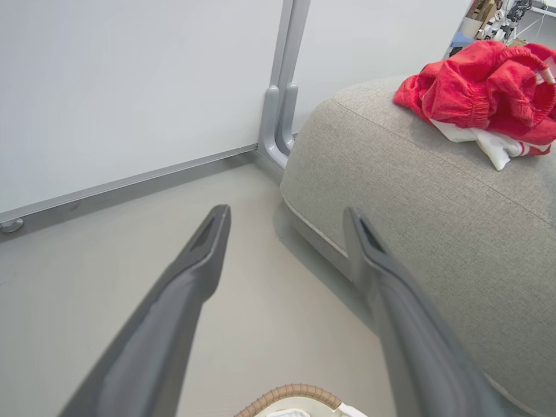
deeper object, the grey post at (278, 116) vs the seat at (458, 232):
The grey post
measured depth of point (258, 51):
594 mm
lens-to-point (321, 203) distance:
485 mm
point (323, 230) depth from viewpoint:
505 mm
distance between point (321, 203) and the seat at (458, 232):
207 mm
